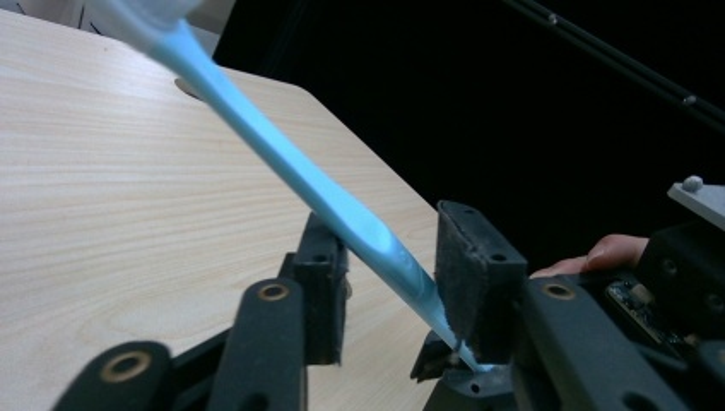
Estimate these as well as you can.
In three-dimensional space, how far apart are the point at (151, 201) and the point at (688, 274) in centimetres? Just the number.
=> 29.5
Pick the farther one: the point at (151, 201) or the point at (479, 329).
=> point at (151, 201)
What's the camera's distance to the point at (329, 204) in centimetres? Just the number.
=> 8.7
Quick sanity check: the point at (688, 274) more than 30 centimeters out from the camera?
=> Nope
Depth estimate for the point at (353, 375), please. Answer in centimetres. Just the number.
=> 23.3
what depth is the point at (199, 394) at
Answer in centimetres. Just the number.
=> 6.1
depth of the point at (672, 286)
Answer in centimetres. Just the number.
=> 15.8
